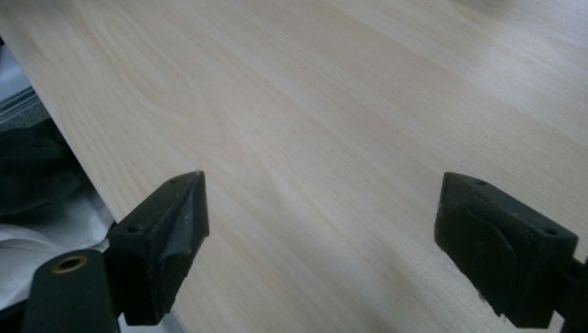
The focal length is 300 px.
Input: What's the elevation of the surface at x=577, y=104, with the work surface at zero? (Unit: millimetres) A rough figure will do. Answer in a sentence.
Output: Its height is 0 mm.
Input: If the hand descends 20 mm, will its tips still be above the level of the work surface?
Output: Yep
